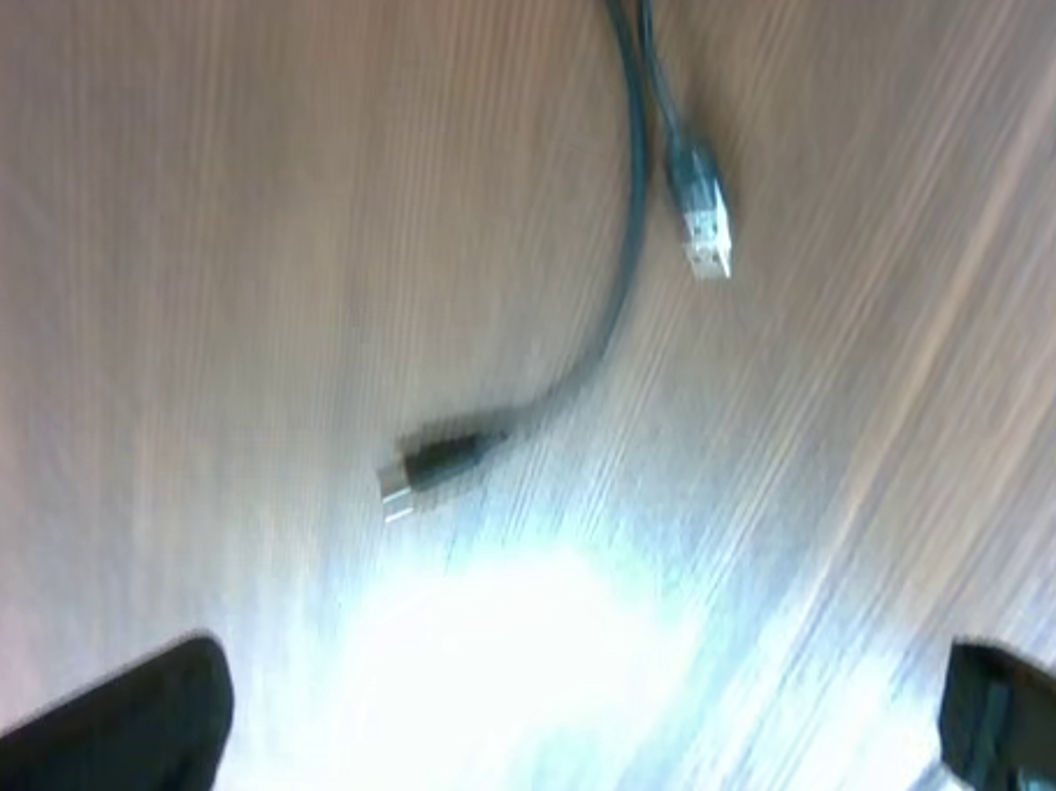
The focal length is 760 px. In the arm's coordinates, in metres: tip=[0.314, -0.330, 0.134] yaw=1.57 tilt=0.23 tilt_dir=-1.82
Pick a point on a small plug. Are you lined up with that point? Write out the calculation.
Small plug: at (695, 182)
Spot straight below the gripper: (707, 344)
Error right in the image ≈ -0.005 m
Error up in the image ≈ 0.047 m
Image right, in the arm's axes = (cos(yaw), sin(yaw)) = (cos(1.57), sin(1.57)) = (0.001, 1.000)
Image up, in the arm's axes = (-sin(yaw), cos(yaw)) = (-1.000, 0.001)
Move = error right × image right + error up × image up = -0.005 × (0.001, 1.000) + 0.047 × (-1.000, 0.001) = (-0.047, -0.005) m
Target = tip + move = (0.314, -0.330) + (-0.047, -0.005) = (0.267, -0.335) m
Distance to move = √((-0.047)² + (-0.005)²) = 0.047 m
Lined up (within 0.02 m)? 0.047 ≥ 0.02, so no
